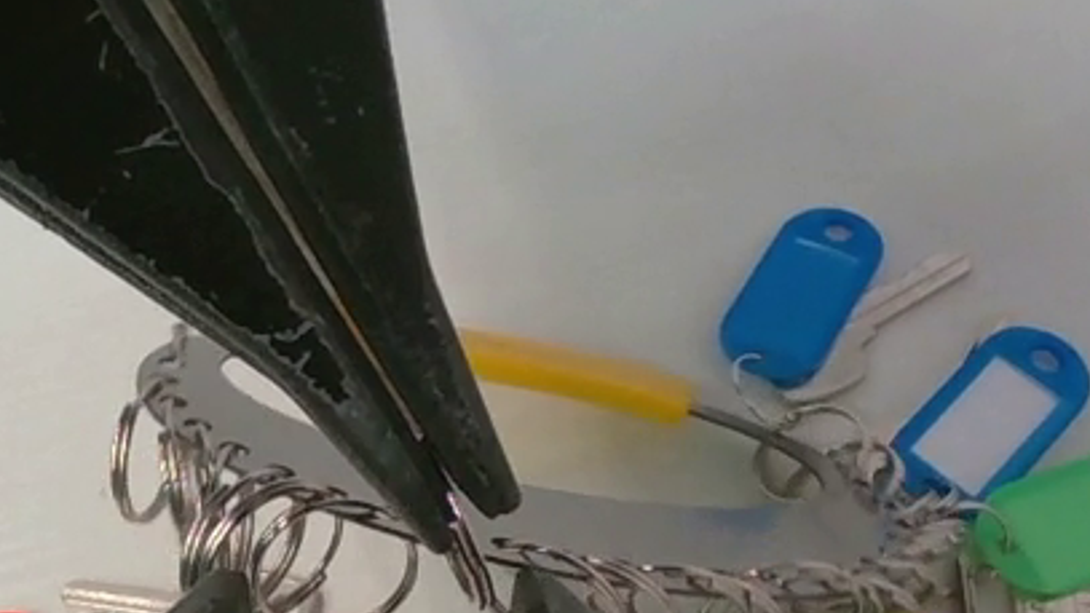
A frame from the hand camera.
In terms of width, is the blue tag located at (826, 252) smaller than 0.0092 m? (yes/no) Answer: No.
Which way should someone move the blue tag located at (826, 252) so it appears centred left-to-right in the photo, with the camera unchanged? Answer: Left.
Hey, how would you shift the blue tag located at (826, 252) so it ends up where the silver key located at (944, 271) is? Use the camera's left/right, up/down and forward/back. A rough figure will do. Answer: Right 0.03 m, then down 0.00 m, then forward 0.00 m.
